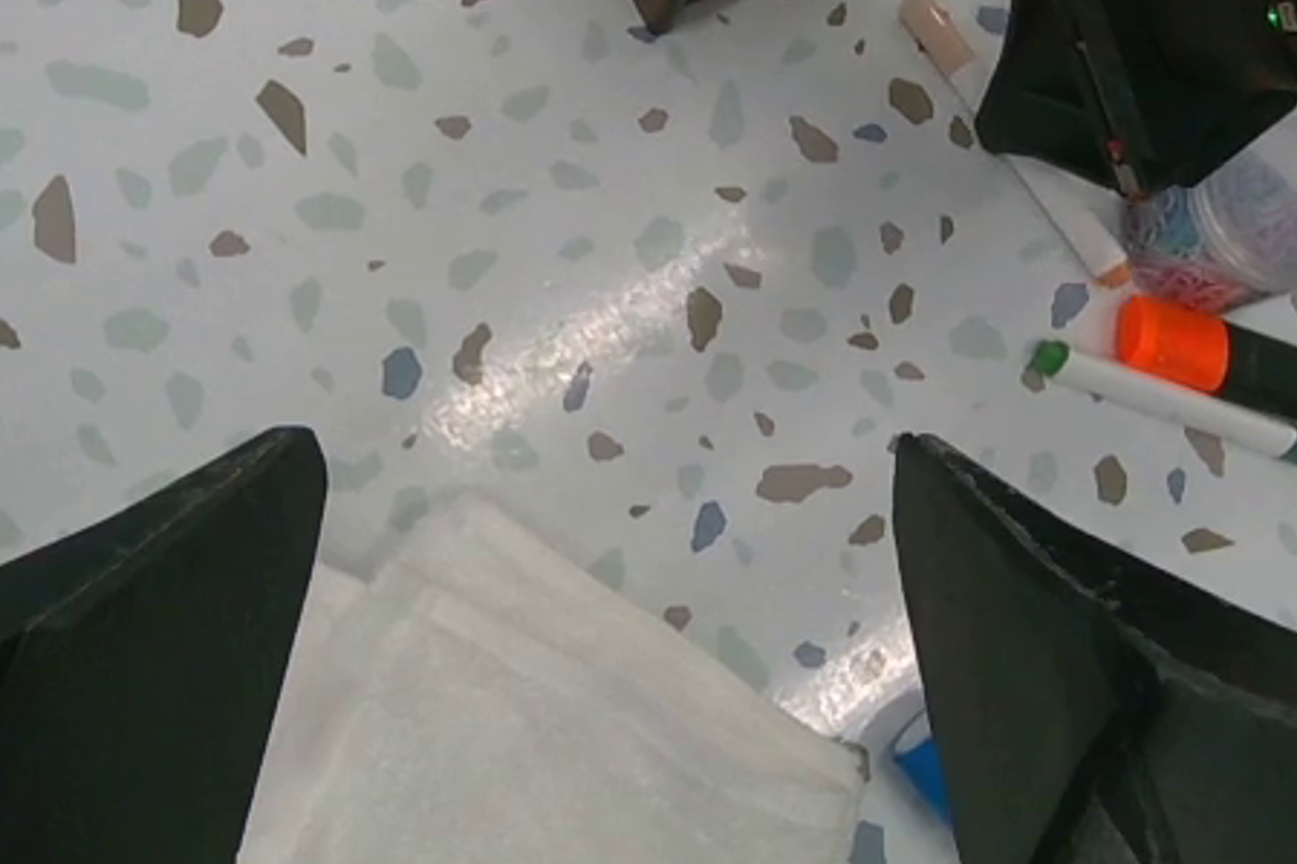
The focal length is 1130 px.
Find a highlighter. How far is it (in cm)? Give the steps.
Position in the image: (1182, 345)
Endpoints: (1251, 410), (1276, 339)
Size in the image = sqrt((1276 - 1251)^2 + (410 - 339)^2) = 75 px
Actual size: about 2.6 cm
Distance = focal length * actual size / size in the image = 1130 * 2.6 / 75 = 39.2 cm
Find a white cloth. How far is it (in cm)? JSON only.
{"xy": [509, 764], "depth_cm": 28.8}
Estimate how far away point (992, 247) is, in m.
0.39
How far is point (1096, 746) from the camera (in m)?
0.08
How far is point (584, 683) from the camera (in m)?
0.29
